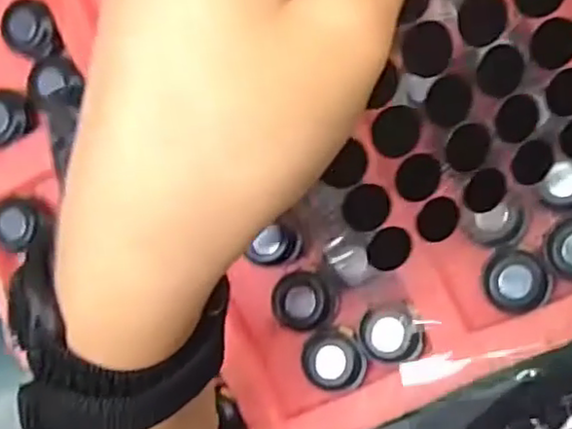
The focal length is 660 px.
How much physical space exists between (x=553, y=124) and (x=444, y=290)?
0.125 m

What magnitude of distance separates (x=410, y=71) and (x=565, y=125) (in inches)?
1.98

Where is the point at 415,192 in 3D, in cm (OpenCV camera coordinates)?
(3.6, -0.6, 17.5)

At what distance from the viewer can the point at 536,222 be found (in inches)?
11.01

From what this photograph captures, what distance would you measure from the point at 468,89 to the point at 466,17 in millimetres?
18

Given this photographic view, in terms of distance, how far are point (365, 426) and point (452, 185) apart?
0.515 feet

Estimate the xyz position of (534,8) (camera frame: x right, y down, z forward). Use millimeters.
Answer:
(63, -52, 159)

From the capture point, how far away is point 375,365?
298 millimetres

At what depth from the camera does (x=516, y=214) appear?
10.69 inches

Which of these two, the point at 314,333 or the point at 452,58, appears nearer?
the point at 452,58

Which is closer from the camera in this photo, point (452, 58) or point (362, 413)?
point (452, 58)

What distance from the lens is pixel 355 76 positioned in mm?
128

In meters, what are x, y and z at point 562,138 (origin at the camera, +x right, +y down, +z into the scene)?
(0.079, -0.022, 0.177)

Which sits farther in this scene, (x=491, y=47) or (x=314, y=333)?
(x=314, y=333)

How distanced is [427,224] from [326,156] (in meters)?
0.056

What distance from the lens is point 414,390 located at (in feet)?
0.928

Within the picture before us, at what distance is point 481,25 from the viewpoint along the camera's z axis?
0.161 metres

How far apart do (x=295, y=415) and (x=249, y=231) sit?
199mm

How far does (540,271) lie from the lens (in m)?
0.268

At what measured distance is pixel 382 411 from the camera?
11.45 inches

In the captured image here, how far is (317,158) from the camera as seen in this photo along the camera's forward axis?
5.19 inches
